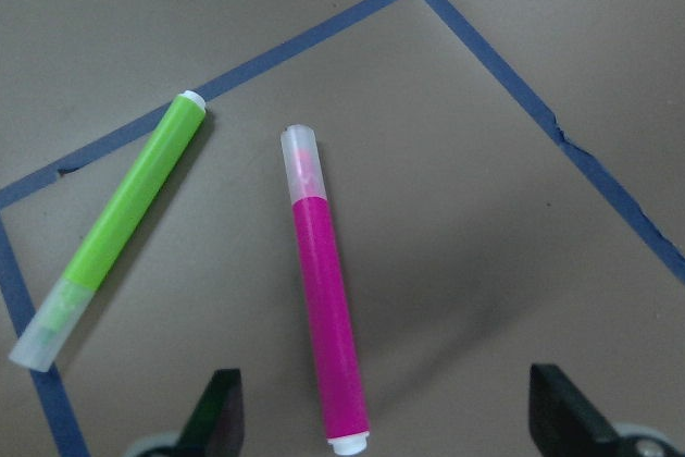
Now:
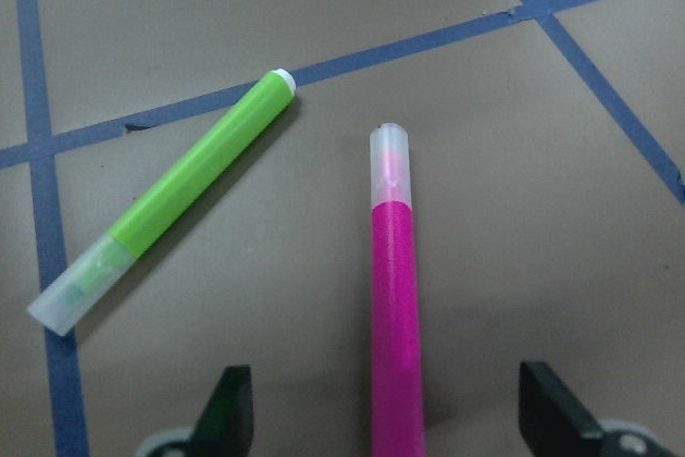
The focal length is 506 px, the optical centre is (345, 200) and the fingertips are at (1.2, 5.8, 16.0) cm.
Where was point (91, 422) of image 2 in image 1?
[88, 436]
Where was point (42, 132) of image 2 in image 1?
out of view
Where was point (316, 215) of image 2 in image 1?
[246, 220]
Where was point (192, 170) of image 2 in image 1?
[126, 203]
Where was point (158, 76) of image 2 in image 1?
[77, 116]
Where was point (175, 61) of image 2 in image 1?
[90, 97]
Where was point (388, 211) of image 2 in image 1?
[305, 207]
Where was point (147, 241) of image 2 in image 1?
[99, 275]
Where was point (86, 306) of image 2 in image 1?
[60, 342]
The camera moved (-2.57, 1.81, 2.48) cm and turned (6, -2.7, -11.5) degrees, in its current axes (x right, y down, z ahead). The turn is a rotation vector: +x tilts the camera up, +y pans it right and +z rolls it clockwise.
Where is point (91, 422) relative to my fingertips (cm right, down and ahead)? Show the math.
Match in image 1: (88, 436)
Lens distortion: small
Without the rotation = (88, 436) rotated by (-6, 2.7, 11.5) degrees = (57, 440)
Disparity in x = 57 - 91 = -34 px
Pixels from centre = 57 - 345 = -288 px
Depth = (focal length × move right - pixels from centre × move ahead) / disparity = (506 × (-2.57) - (-288) × 2.48) / (-34) = (-1300.42 - (-714.24)) / (-34) = -586.18 / (-34) = 17.2 cm
Right of the camera = (x - centre x) × depth / focal length = (91 - 345) × 17.2 / 506 = -8.6 cm
Down from the camera = (y - centre y) × depth / focal length = (422 - 200) × 17.2 / 506 = 7.5 cm
Offset = (right, down, depth) - fingertips = (-8.6, 7.5, 17.2) - (1.2, 5.8, 16.0) = (-9.8, 1.7, 1.2) cm
Between the fingers? no
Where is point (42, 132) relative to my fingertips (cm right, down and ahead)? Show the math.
Match in image 1: out of view, so can't triangulate
Depth ≈ 22.1 cm
Right of the camera = (x - centre x) × depth / focal length = (42 - 345) × 22.1 / 506 = -13.2 cm
Down from the camera = (y - centre y) × depth / focal length = (132 - 200) × 22.1 / 506 = -3.0 cm
Offset = (right, down, depth) - fingertips = (-13.2, -3.0, 22.1) - (1.2, 5.8, 16.0) = (-14.4, -8.8, 6.1) cm
Between the fingers? no
